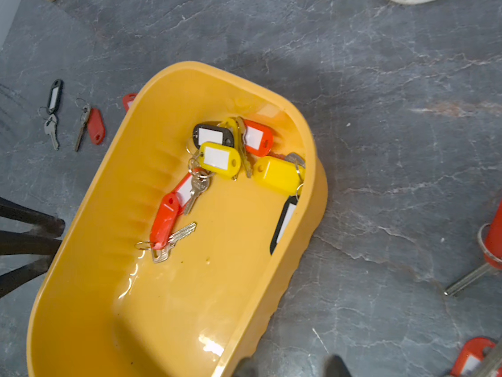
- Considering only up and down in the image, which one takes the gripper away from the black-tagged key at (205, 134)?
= down
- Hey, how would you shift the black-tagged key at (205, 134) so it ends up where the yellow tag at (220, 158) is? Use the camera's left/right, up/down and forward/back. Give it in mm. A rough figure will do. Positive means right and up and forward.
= (15, -20, -10)
